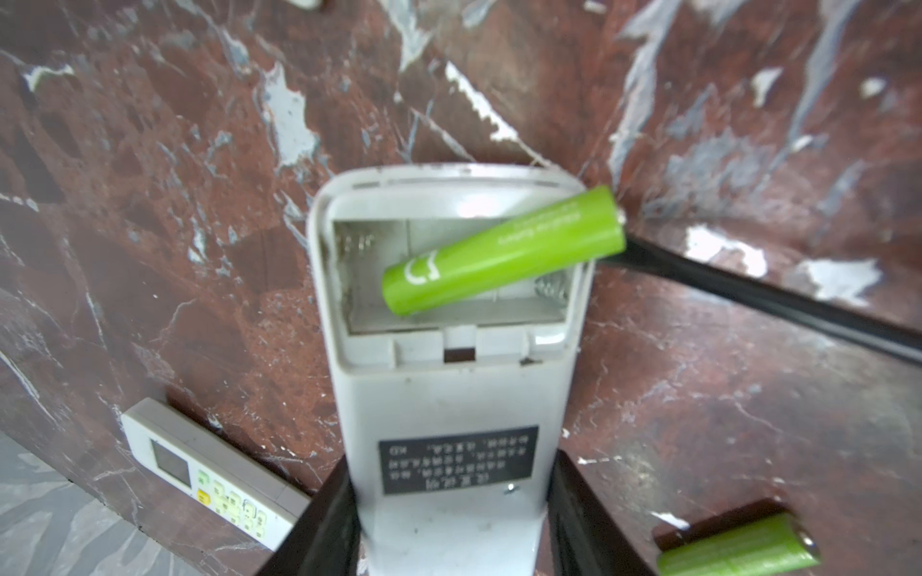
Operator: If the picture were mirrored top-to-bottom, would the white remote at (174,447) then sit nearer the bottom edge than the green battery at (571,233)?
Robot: no
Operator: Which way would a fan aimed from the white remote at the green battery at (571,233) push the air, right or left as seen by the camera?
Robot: right
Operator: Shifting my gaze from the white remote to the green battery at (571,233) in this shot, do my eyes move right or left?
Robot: right
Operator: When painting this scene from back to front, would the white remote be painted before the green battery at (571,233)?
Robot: yes
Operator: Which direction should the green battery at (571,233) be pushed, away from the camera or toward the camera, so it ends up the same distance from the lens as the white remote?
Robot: away from the camera
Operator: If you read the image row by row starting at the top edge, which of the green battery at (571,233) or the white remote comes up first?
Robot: the green battery
